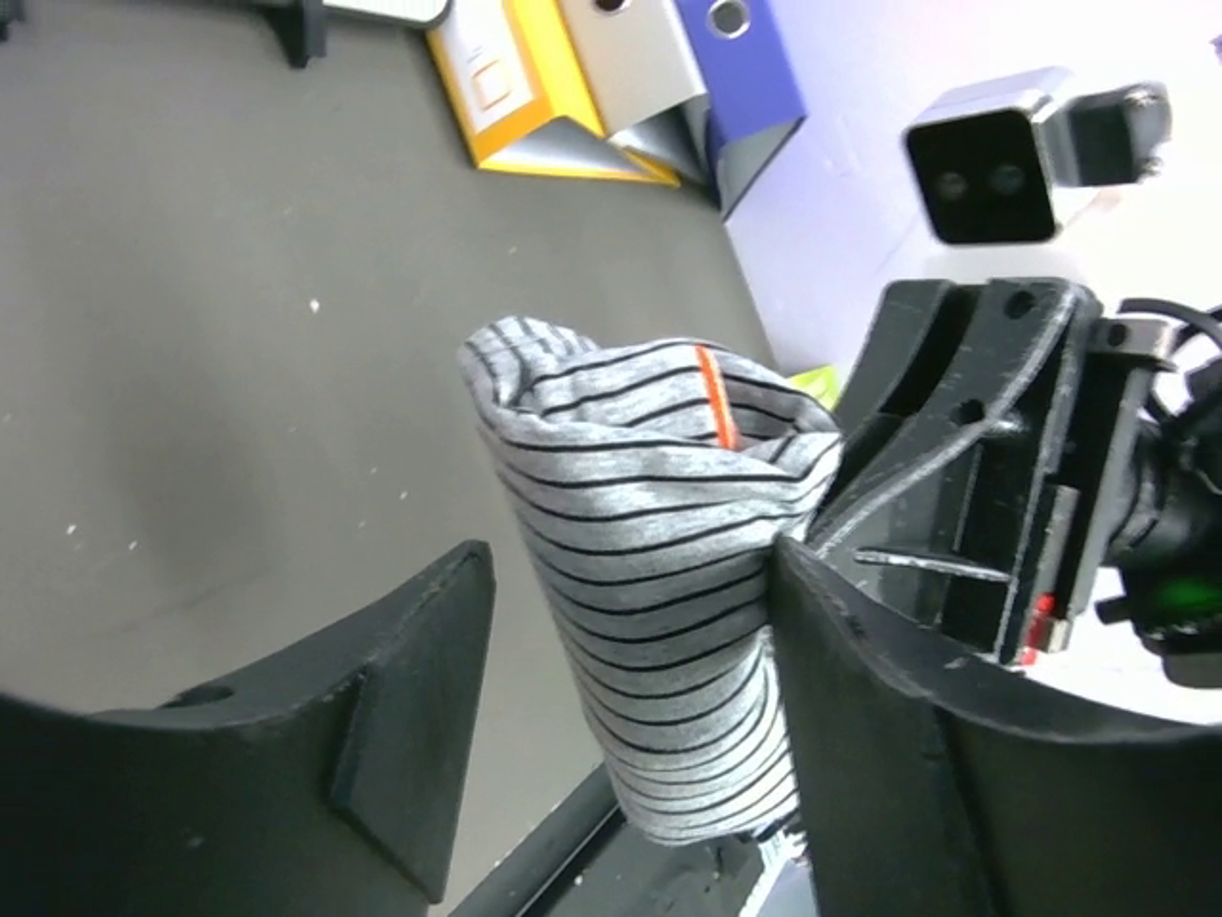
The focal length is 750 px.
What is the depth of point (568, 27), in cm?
52.5
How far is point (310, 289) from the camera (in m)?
0.380
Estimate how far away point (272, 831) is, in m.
0.062
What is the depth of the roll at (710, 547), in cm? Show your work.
Real size ≈ 5.5 cm
Opposite edges: (551, 607), (815, 509)
Size in pixels = √((815 − 551)² + (607 − 509)²) = 282 px
Depth = focal length × real size ÷ size in pixels = 750 × 5.5 ÷ 282 = 14.6 cm
